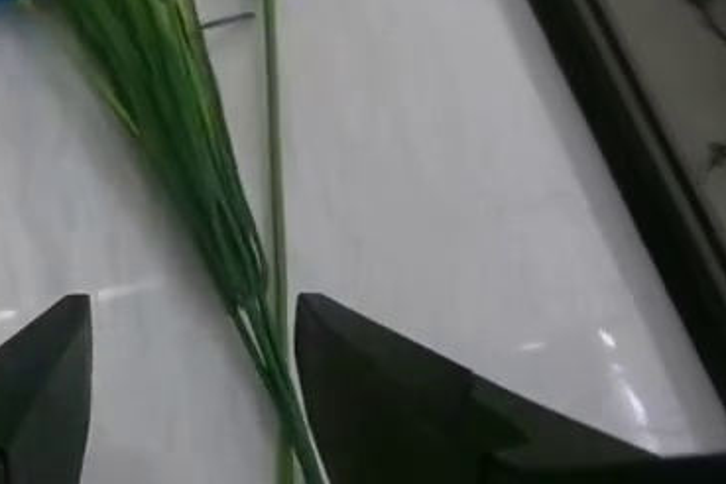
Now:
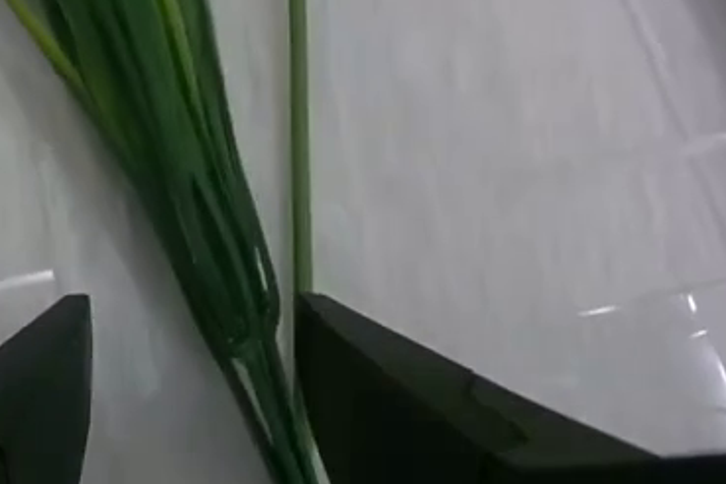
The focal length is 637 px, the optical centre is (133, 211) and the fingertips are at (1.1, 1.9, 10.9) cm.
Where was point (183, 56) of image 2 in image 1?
[206, 120]
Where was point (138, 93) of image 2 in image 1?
[179, 139]
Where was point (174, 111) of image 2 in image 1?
[201, 150]
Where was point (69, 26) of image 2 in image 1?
[131, 99]
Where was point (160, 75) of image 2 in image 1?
[194, 129]
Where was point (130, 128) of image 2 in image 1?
[172, 162]
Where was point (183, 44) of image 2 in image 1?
[205, 113]
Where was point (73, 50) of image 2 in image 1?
[134, 113]
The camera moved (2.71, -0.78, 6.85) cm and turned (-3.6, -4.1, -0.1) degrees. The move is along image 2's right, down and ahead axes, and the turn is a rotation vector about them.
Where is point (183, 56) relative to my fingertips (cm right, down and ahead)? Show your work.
Match in image 1: (206, 120)
Lens distortion: small
With the camera's turn undone = (206, 120) rotated by (3.6, 4.1, 0.1) degrees = (254, 78)
Parallax in x = 254 − 183 = 71 px
Pixels from centre = 254 − 133 = 121 px
Depth = (focal length × move right − pixels from centre × move ahead) ÷ parallax = (637 × 2.71 − 121 × 6.85) ÷ 71 = (1726.27 − 828.85) ÷ 71 = 897.42 ÷ 71 = 12.6 cm
Right of the camera = (x − centre x) × depth ÷ focal length = (183 − 133) × 12.6 ÷ 637 = 1.0 cm
Down from the camera = (y − centre y) × depth ÷ focal length = (56 − 211) × 12.6 ÷ 637 = -3.1 cm
From the fingertips = (right, down, depth) − fingertips = (1.0, -3.1, 12.6) − (1.1, 1.9, 10.9) = (-0.1, -5.0, 1.7) cm
Between the fingers? no
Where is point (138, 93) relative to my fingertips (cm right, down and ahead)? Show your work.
Match in image 1: (179, 139)
Lens distortion: small
With the camera's turn undone = (179, 139) rotated by (3.6, 4.1, 0.1) degrees = (226, 97)
Parallax in x = 226 − 138 = 88 px
Pixels from centre = 226 − 133 = 93 px
Depth = (focal length × move right − pixels from centre × move ahead) ÷ parallax = (637 × 2.71 − 93 × 6.85) ÷ 88 = (1726.27 − 637.05) ÷ 88 = 1089.22 ÷ 88 = 12.4 cm
Right of the camera = (x − centre x) × depth ÷ focal length = (138 − 133) × 12.4 ÷ 637 = 0.1 cm
Down from the camera = (y − centre y) × depth ÷ focal length = (93 − 211) × 12.4 ÷ 637 = -2.3 cm
From the fingertips = (right, down, depth) − fingertips = (0.1, -2.3, 12.4) − (1.1, 1.9, 10.9) = (-1.0, -4.2, 1.5) cm
Between the fingers? no
